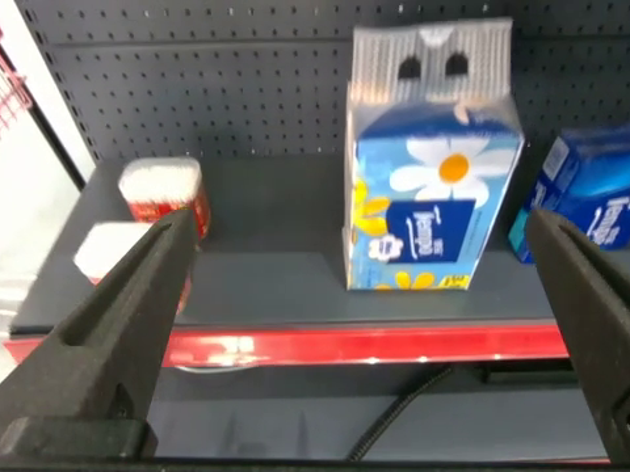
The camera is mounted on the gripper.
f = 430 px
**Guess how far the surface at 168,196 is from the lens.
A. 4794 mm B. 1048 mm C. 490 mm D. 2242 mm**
C

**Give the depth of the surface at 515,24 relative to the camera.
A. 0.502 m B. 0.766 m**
A

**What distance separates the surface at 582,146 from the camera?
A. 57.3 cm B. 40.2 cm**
B

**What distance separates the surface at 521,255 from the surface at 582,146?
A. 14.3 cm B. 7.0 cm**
A

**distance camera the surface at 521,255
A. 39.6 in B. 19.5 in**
B

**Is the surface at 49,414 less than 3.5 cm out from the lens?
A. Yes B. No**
B

